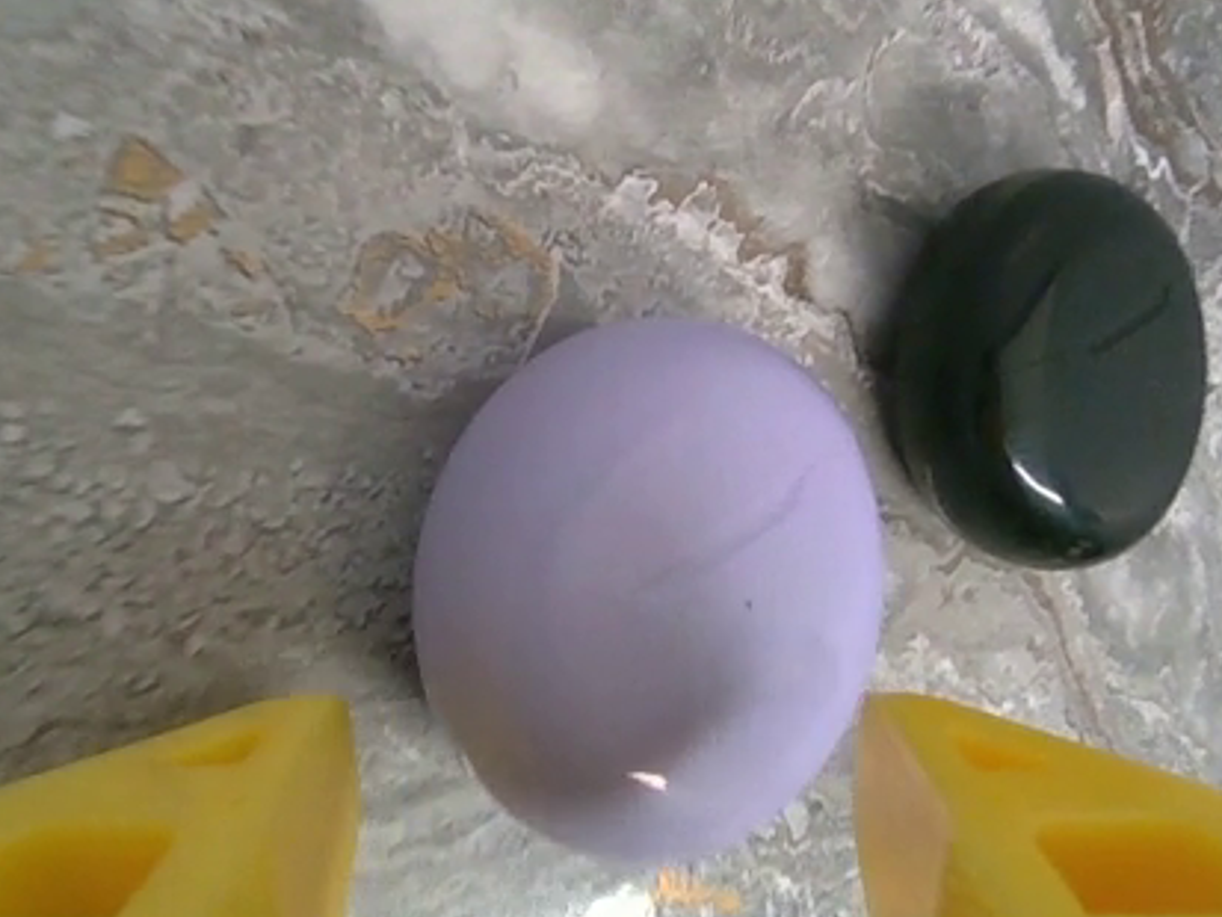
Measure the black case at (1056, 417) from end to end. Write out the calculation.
Physical size ≈ 4.7 cm
Endpoints: (995, 182), (1094, 563)
Size in the image = sqrt((1094 - 995)^2 + (563 - 182)^2) = 394 px
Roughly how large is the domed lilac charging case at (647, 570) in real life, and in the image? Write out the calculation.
Physical size ≈ 4.8 cm
Endpoints: (647, 320), (647, 865)
Size in the image = 865 - 320 = 545 px
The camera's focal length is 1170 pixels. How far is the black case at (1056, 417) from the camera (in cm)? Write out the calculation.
Distance = focal length * physical size / size in the image = 1170 * 4.7 / 394 = 14.0 cm
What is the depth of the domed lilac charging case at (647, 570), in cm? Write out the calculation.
Distance = focal length * physical size / size in the image = 1170 * 4.8 / 545 = 10.3 cm
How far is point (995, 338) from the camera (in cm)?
12.9
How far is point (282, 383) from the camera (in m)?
0.099
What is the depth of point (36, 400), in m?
0.088
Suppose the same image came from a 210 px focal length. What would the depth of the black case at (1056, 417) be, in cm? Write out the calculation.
Distance = focal length * physical size / size in the image = 210 * 4.7 / 394 = 2.5 cm
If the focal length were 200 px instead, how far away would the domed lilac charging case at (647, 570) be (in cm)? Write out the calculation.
Distance = focal length * physical size / size in the image = 200 * 4.8 / 545 = 1.8 cm
